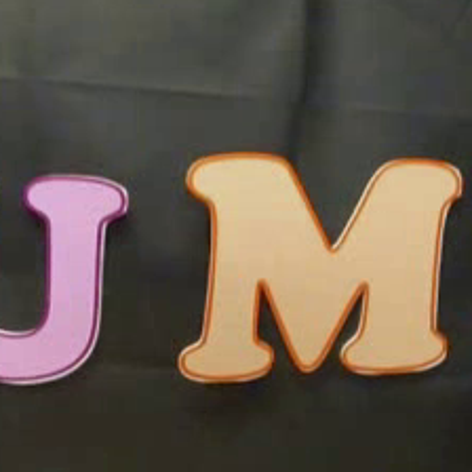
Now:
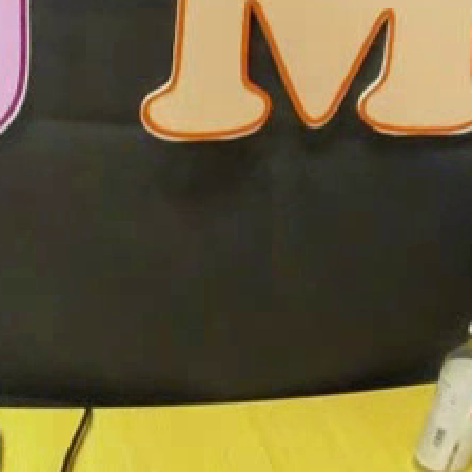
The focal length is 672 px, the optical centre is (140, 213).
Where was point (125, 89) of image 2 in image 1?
[167, 342]
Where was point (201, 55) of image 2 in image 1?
[223, 321]
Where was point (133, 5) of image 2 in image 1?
[176, 281]
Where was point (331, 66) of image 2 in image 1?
[320, 327]
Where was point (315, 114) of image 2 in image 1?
[307, 362]
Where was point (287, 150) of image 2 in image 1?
[287, 386]
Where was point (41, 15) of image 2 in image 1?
[109, 287]
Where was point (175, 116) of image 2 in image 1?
[204, 365]
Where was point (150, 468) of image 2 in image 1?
out of view
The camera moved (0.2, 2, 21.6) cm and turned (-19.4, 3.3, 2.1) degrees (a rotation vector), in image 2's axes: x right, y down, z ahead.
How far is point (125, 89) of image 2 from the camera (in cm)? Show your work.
Same point in image 1: (167, 342)
Lens distortion: too large to triangulate
Depth ≈ 55.5 cm
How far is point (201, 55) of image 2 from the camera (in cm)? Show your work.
Same point in image 1: (223, 321)
Lens distortion: too large to triangulate
Depth ≈ 54.3 cm
